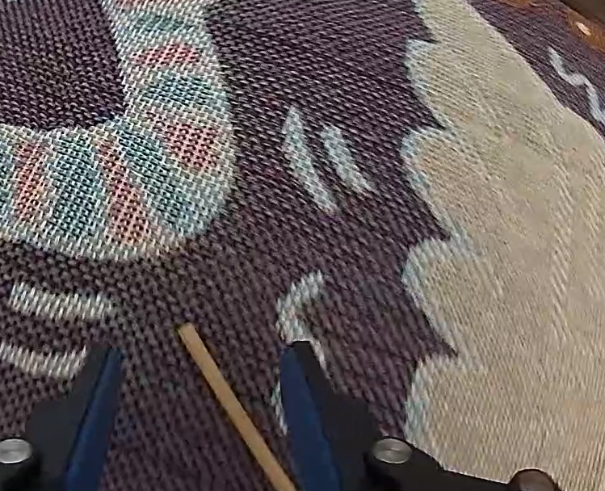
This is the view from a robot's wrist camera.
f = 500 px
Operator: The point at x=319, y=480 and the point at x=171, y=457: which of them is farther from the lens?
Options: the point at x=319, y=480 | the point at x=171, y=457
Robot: the point at x=171, y=457
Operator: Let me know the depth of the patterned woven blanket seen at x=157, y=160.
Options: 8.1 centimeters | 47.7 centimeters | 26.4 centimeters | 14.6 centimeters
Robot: 14.6 centimeters
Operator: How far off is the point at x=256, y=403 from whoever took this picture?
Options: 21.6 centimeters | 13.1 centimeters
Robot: 13.1 centimeters
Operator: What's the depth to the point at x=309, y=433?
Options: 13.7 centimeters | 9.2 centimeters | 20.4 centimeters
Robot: 9.2 centimeters
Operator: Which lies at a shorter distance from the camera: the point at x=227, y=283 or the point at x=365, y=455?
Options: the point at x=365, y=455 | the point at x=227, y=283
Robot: the point at x=365, y=455
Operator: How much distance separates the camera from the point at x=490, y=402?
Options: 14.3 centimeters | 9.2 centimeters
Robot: 14.3 centimeters
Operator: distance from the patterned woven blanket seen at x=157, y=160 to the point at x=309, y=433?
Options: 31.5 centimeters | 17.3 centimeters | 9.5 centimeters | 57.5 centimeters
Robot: 9.5 centimeters
